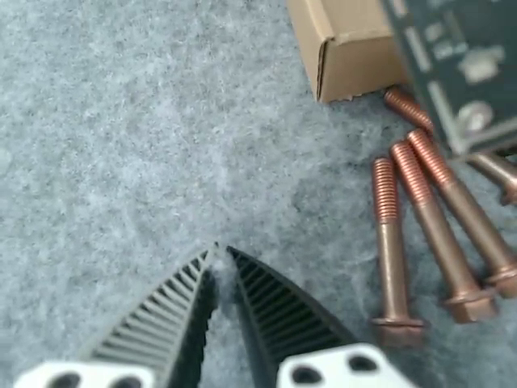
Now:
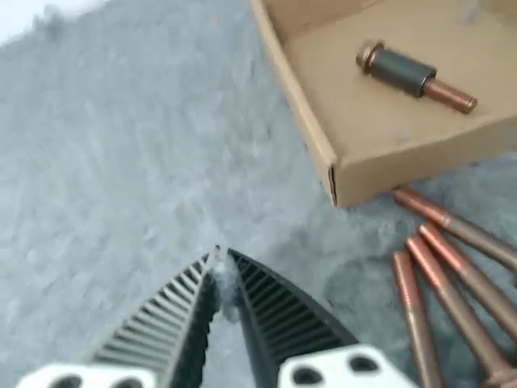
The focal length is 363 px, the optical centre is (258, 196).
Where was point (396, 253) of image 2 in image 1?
[378, 161]
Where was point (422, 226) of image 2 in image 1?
[411, 134]
